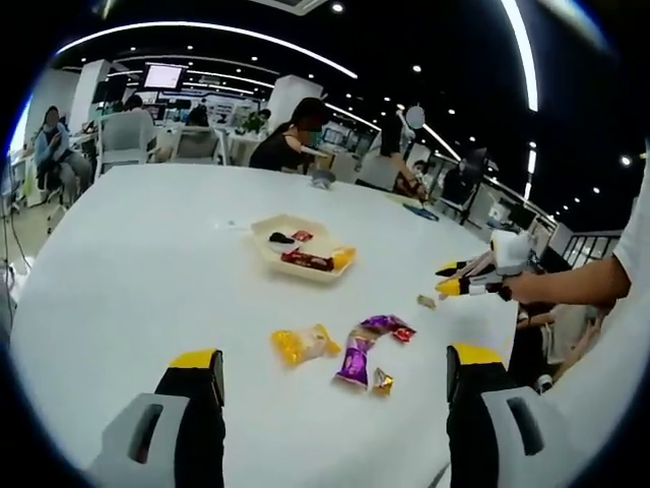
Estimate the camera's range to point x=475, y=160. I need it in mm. ~1660 mm
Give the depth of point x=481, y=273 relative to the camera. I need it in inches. ~12.9 in
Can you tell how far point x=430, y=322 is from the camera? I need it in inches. ~14.1 in
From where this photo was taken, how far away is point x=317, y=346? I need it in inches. ~9.2 in
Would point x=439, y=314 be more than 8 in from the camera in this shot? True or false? true
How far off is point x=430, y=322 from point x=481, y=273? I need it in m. ~0.135 m
